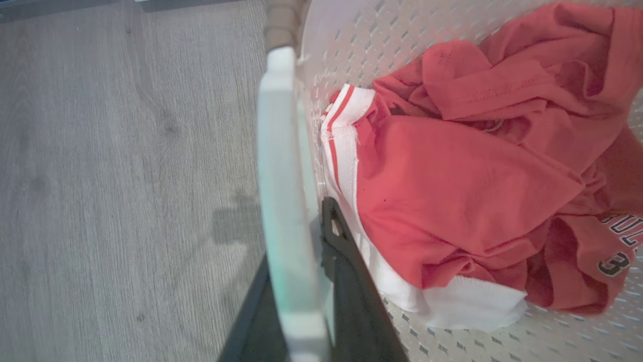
Compare the depth of the spot at <418, 28> and the spot at <109, 341>. Which is farther? -> The spot at <109, 341>.
Compare the depth of the spot at <215, 89> and the spot at <403, 199>. Which is farther? -> The spot at <215, 89>.
Distance, the spot at <418, 28> to the spot at <403, 199>? A rough figure will do. Spell it out. -> Ten centimetres.
how far apart the spot at <215, 89> and the spot at <146, 106>
A rough figure will do. Spell it out. -> Ten centimetres.
camera to the spot at <146, 106> distance pls
A rough figure will do. Spell it out. -> Thirty-four centimetres.
how far is it the spot at <109, 341> to the spot at <62, 70>
A rough figure will do. Spell it out. -> Thirty-eight centimetres.
